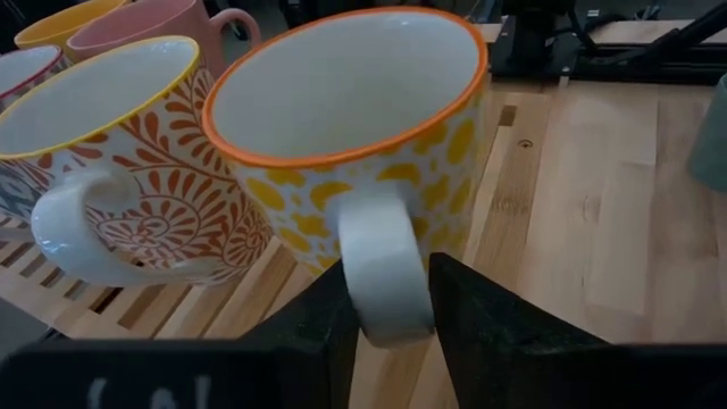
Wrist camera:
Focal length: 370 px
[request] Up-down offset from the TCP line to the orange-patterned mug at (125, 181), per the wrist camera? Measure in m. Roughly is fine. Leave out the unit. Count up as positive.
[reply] 0.02
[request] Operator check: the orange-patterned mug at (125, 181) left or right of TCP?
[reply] left
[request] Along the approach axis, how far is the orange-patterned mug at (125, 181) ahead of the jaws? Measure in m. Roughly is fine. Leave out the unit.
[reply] 0.03
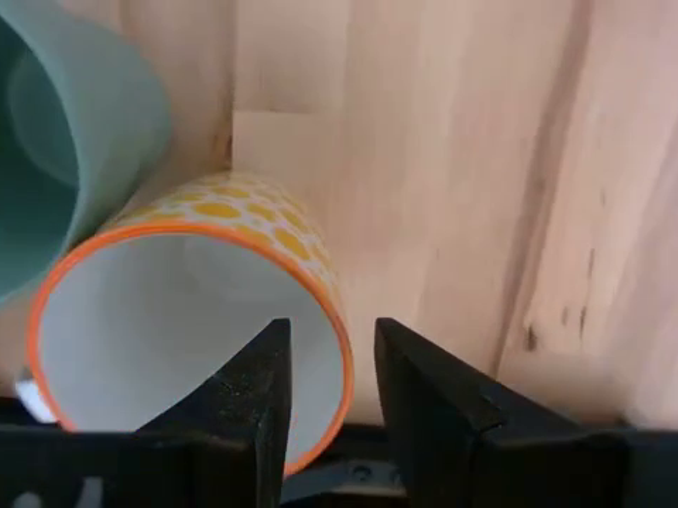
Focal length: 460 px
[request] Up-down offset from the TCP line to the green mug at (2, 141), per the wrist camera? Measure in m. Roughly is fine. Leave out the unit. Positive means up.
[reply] 0.03
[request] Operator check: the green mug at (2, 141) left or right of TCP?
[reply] left
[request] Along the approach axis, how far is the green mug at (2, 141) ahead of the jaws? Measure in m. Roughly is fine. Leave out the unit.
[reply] 0.09
